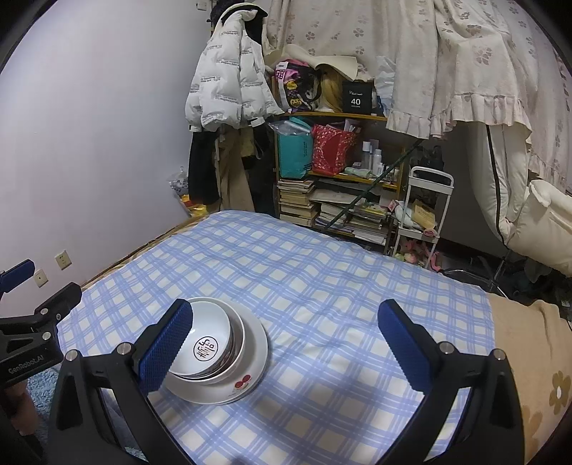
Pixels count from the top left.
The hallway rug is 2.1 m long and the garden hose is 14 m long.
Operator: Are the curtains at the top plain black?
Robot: No, the curtains are a pale cream colour with a floral pattern.
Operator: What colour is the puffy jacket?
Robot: The puffy jacket is white.
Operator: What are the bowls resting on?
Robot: The bowls are resting on a plate on the checked cloth.
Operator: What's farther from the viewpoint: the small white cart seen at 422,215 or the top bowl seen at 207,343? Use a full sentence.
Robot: Comparing the small white cart seen at 422,215 with the top bowl seen at 207,343, the object at greater depth is the small white cart.
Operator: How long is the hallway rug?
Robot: 2.1 m
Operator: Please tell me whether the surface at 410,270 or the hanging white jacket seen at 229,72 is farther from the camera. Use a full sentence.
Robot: Looking at the surface at 410,270 and the hanging white jacket seen at 229,72, the one further back is the hanging white jacket seen at 229,72.
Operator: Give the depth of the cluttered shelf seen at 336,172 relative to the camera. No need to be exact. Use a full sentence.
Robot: The estimated depth of the cluttered shelf seen at 336,172 from the camera is 42 inches.
